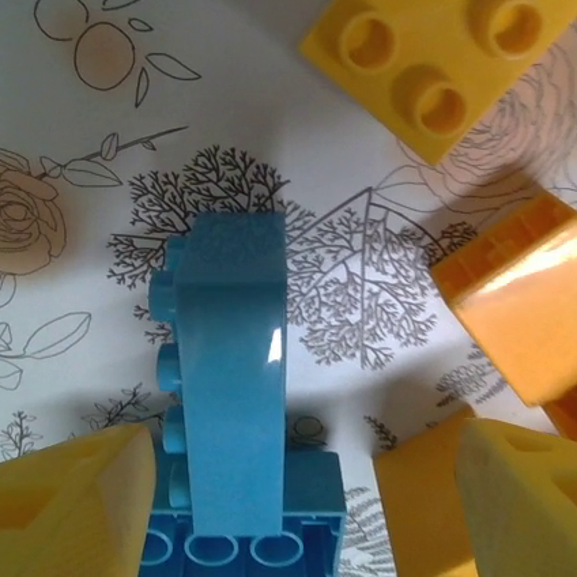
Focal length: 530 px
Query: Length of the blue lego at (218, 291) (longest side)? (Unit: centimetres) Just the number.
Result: 6.9
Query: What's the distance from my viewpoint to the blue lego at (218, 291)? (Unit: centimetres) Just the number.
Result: 8.7
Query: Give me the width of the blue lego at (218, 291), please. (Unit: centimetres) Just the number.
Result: 2.3
